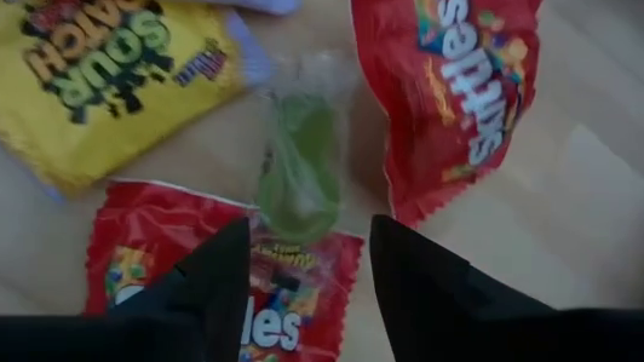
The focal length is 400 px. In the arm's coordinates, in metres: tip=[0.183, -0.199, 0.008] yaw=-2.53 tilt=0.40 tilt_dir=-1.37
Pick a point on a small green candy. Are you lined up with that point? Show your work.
Small green candy: pixel (299, 168)
Spot straight below the gripper: (294, 225)
Offset right in the picture ≈ 0.001 m
Offset up in the picture ≈ 0.017 m
Picture right, in the arm's axes = (cos(yaw), sin(yaw)) = (cos(-2.53), sin(-2.53)) = (-0.819, -0.574)
Picture up, in the arm's axes = (-sin(yaw), cos(yaw)) = (0.574, -0.819)
Move = offset right · picture right + offset up · picture up = 0.001 · (-0.819, -0.574) + 0.017 · (0.574, -0.819) = (0.009, -0.014) m
New position = tip + move = (0.183, -0.199) + (0.009, -0.014) = (0.192, -0.213) m
Length of the move = √(0.009² + (-0.014)²) = 0.017 m
Lined up (within 0.02 m)? 0.017 < 0.02, so yes
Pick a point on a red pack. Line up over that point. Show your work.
Red pack: pixel (459, 78)
Spot straight below the gripper: (294, 225)
Offset right in the picture ≈ 0.041 m
Offset up in the picture ≈ 0.042 m
Picture right, in the arm's axes = (cos(yaw), sin(yaw)) = (cos(-2.53), sin(-2.53)) = (-0.819, -0.574)
Picture up, in the arm's axes = (-sin(yaw), cos(yaw)) = (0.574, -0.819)
Move = offset right · picture right + offset up · picture up = 0.041 · (-0.819, -0.574) + 0.042 · (0.574, -0.819) = (-0.009, -0.058) m
New position = tip + move = (0.183, -0.199) + (-0.009, -0.058) = (0.174, -0.257) m
Length of the move = √((-0.009)² + (-0.058)²) = 0.059 m
Lined up to begin with (within 0.02 m)? 0.059 ≥ 0.02, so no
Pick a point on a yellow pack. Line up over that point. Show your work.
Yellow pack: pixel (97, 65)
Spot straight below the gripper: (294, 225)
Offset right in the picture ≈ -0.057 m
Offset up in the picture ≈ 0.047 m
Picture right, in the arm's axes = (cos(yaw), sin(yaw)) = (cos(-2.53), sin(-2.53)) = (-0.819, -0.574)
Picture up, in the arm's axes = (-sin(yaw), cos(yaw)) = (0.574, -0.819)
Move = offset right · picture right + offset up · picture up = -0.057 · (-0.819, -0.574) + 0.047 · (0.574, -0.819) = (0.074, -0.006) m
New position = tip + move = (0.183, -0.199) + (0.074, -0.006) = (0.257, -0.205) m
Length of the move = √(0.074² + (-0.006)²) = 0.074 m
Lined up to begin with (within 0.02 m)? 0.074 ≥ 0.02, so no
